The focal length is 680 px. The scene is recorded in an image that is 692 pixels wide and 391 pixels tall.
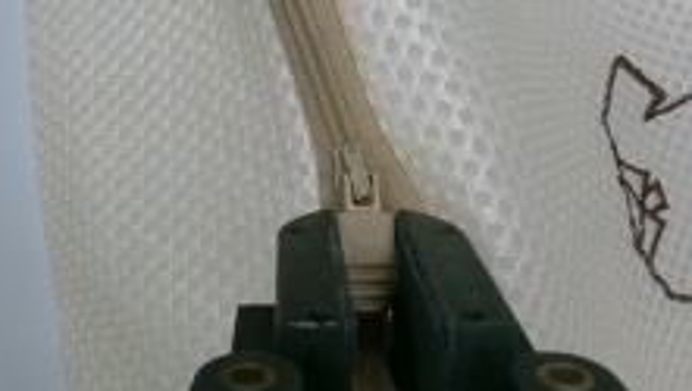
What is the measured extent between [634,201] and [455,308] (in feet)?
0.321

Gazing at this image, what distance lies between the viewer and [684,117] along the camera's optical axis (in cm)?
16.3

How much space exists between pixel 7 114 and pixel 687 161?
0.157 metres

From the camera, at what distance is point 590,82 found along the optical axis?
0.164m

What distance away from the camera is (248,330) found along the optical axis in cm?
8.1

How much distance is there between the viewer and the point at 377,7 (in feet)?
0.342

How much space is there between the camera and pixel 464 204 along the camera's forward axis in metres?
0.108

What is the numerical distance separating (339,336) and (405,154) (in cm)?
3.8

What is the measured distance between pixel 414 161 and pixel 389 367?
3.1 centimetres

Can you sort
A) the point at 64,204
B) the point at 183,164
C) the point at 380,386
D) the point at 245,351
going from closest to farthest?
the point at 245,351 < the point at 380,386 < the point at 183,164 < the point at 64,204

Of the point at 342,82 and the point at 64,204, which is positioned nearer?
the point at 342,82

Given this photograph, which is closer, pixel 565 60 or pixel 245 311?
pixel 245 311

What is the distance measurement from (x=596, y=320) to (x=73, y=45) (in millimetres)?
127

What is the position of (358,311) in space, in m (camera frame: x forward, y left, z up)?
(0.097, -0.002, -0.017)

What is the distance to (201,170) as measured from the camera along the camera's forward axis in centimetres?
12.0

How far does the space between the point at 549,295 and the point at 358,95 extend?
0.173 ft

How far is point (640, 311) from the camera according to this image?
0.151m

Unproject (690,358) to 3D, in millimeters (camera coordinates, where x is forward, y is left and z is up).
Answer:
(152, -76, -36)

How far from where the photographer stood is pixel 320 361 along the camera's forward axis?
0.075m

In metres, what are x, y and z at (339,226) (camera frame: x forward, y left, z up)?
(0.097, 0.001, -0.005)

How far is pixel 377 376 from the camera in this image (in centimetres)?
9.8

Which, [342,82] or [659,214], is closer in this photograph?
[342,82]

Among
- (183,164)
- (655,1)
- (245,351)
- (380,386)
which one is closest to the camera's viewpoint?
(245,351)
